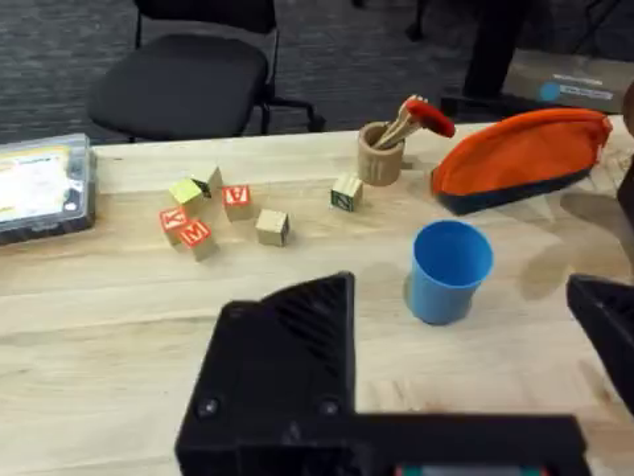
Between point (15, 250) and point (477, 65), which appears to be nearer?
point (15, 250)

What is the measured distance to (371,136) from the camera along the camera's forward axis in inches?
24.04

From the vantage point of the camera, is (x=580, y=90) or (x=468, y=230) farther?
(x=580, y=90)

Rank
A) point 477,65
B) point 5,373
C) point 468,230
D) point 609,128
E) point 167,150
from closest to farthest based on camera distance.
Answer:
point 468,230
point 5,373
point 609,128
point 167,150
point 477,65

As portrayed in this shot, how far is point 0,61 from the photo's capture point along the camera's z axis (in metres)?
2.249

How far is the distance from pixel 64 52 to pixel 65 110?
40.2 centimetres

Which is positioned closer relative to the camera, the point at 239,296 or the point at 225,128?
the point at 239,296

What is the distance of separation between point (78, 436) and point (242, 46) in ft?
4.226

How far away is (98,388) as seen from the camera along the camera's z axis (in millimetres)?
489

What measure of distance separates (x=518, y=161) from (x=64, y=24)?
2507mm

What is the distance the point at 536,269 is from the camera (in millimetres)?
545

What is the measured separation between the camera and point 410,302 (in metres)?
0.525

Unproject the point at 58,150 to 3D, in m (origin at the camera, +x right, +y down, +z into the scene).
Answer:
(-0.319, -0.109, 0.627)

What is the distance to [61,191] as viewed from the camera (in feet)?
1.941

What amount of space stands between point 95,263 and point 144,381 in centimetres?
16.2

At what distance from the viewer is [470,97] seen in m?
1.865

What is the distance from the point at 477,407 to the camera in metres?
0.461

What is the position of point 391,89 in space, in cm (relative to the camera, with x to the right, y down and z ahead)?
(32.6, -64.5, 207.5)

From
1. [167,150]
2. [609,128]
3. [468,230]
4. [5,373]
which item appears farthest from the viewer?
[167,150]

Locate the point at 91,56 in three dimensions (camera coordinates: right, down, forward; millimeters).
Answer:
(-1004, -814, 2256)

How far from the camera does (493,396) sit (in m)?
0.465

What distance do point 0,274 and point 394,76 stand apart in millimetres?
1861

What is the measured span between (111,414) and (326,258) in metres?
0.268
